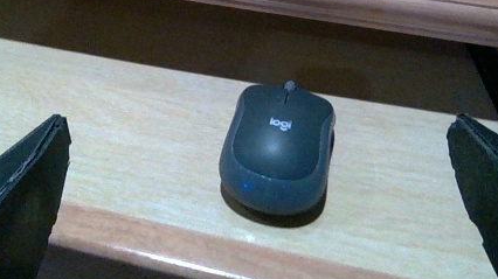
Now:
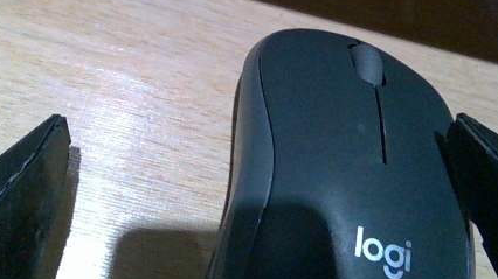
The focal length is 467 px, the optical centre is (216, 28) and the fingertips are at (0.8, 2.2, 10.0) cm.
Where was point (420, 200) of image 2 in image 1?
[299, 113]
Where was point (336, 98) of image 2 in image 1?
[271, 94]
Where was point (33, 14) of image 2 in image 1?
[148, 90]
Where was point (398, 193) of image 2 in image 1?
[290, 112]
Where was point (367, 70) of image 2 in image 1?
[287, 86]
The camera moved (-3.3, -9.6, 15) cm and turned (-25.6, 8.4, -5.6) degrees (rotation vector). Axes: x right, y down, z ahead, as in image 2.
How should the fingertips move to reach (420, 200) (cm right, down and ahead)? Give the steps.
Match in image 1: (299, 113)
Lens distortion: small
Without the rotation = (299, 113) rotated by (25.6, -8.4, 5.6) degrees = (231, -95)
Shift in y = -95 - 200 = -295 px
Pixels from centre = -95 - 28 = -123 px
Depth = (focal length * move down - pixels from centre * move ahead) / shift = (467 * (-9.6) - (-123) * 15) / (-295) = (-4483.2 - (-1845)) / (-295) = -2638.2 / (-295) = 8.9 cm
Right of the camera = (x - centre x) * depth / focal length = (420 - 216) * 8.9 / 467 = 3.9 cm
Down from the camera = (y - centre y) * depth / focal length = (200 - 28) * 8.9 / 467 = 3.3 cm
Offset = (right, down, depth) - fingertips = (3.9, 3.3, 8.9) - (0.8, 2.2, 10.0) = (3.1, 1.1, -1.1) cm
Between the fingers? maybe
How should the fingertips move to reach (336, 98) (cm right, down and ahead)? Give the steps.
Match in image 1: (271, 94)
Lens distortion: small
Without the rotation = (271, 94) rotated by (25.6, -8.4, 5.6) degrees = (206, -118)
Shift in y = -118 - 98 = -216 px
Pixels from centre = -118 - 28 = -146 px
Depth = (focal length * move down - pixels from centre * move ahead) / shift = (467 * (-9.6) - (-146) * 15) / (-216) = (-4483.2 - (-2190)) / (-216) = -2293.2 / (-216) = 10.6 cm
Right of the camera = (x - centre x) * depth / focal length = (336 - 216) * 10.6 / 467 = 2.7 cm
Down from the camera = (y - centre y) * depth / focal length = (98 - 28) * 10.6 / 467 = 1.6 cm
Offset = (right, down, depth) - fingertips = (2.7, 1.6, 10.6) - (0.8, 2.2, 10.0) = (1.9, -0.6, 0.6) cm
Between the fingers? maybe
